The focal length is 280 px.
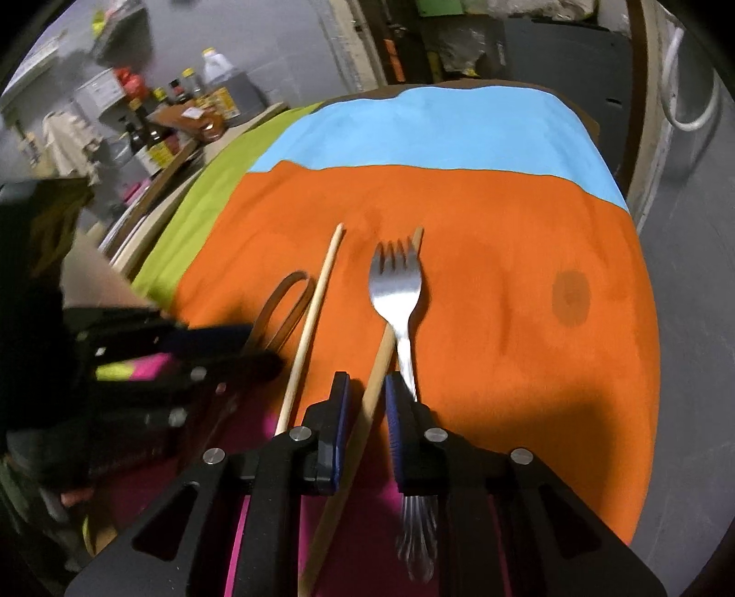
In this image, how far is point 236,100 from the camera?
499 mm

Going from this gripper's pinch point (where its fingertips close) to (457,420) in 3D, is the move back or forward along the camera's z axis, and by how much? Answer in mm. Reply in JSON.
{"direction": "back", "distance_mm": 27}

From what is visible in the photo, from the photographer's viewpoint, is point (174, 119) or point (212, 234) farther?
point (174, 119)

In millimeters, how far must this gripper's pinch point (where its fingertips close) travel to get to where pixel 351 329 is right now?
29

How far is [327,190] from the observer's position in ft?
0.688

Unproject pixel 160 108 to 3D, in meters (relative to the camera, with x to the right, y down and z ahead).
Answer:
(-0.547, -0.532, 0.461)

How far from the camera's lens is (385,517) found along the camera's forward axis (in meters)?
0.089

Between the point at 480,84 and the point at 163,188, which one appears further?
the point at 163,188

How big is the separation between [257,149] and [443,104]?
23.9cm

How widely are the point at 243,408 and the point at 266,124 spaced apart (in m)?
0.467

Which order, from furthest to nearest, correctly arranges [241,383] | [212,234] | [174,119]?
1. [174,119]
2. [212,234]
3. [241,383]

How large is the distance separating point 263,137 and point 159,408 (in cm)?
39.1

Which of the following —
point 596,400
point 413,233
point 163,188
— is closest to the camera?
point 596,400

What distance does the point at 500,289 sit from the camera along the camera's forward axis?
126mm

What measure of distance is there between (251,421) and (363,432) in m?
0.062

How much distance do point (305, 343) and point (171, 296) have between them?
172mm

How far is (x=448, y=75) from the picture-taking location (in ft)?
3.838

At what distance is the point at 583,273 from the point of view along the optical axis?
0.112 m

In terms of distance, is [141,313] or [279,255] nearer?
[141,313]

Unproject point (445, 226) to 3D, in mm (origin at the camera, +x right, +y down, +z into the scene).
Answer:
(47, -47, 156)

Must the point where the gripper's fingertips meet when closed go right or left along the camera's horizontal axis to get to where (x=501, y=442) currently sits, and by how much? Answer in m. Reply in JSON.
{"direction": "right", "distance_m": 0.052}

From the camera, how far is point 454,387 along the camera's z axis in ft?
0.361

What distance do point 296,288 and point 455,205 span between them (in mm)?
110

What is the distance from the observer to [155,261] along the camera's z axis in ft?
0.902

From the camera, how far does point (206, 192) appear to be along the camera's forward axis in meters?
0.295

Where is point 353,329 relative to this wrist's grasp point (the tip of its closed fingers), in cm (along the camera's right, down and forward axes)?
(-0.7, -2.5, 1.1)

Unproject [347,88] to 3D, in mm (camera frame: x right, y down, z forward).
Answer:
(-40, -517, 522)
